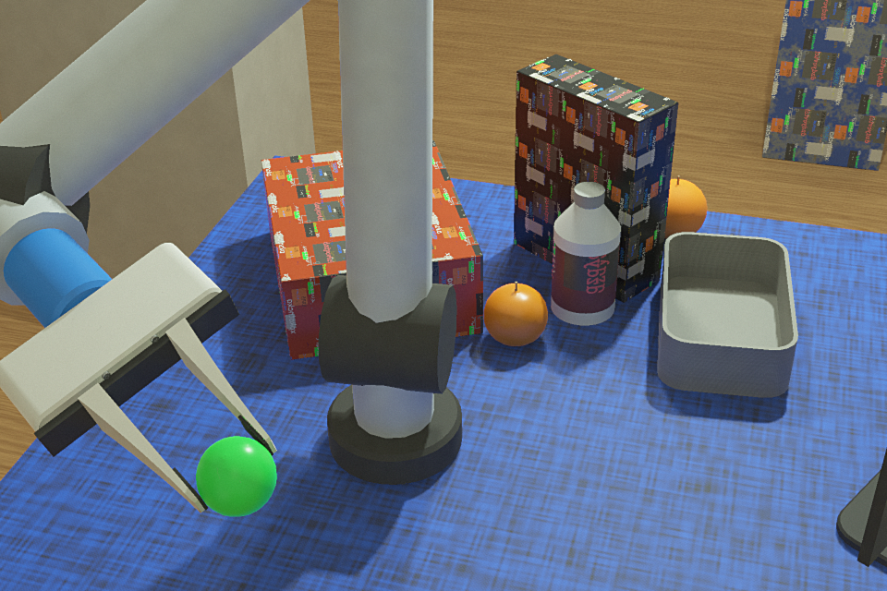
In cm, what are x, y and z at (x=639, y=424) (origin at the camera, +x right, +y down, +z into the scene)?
(18.0, 11.8, 109.3)

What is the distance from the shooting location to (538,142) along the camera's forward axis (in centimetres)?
124.5

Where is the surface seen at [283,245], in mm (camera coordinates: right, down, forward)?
(-159, -50, 1177)

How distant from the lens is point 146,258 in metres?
0.722

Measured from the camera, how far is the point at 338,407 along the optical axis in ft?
3.500

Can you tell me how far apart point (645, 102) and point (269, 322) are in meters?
0.441

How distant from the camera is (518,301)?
1.158 meters

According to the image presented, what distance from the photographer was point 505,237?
135.8cm

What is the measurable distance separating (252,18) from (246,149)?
1.588 m

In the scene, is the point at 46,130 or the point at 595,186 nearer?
the point at 46,130

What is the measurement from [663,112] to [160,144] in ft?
4.864

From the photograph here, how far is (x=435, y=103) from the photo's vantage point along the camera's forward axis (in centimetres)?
373.4

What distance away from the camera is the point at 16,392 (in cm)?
67.7

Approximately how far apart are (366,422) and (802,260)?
1.827 ft

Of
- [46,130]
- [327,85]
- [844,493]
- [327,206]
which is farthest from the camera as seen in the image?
[327,85]

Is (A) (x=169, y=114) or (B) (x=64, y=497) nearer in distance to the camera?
(A) (x=169, y=114)

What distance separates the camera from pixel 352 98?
89.2 cm
